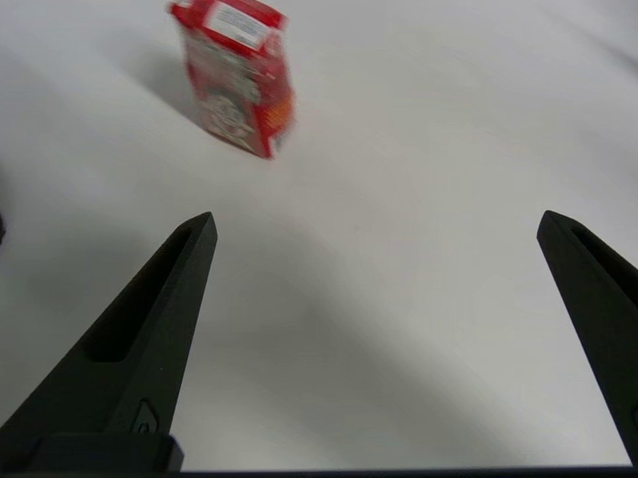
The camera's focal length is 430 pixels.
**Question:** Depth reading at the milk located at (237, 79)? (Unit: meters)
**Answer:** 0.21

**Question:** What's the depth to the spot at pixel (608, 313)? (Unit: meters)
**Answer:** 0.08

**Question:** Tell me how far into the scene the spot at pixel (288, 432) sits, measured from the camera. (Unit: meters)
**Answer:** 0.21

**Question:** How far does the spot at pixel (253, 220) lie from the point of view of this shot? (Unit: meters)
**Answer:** 0.25

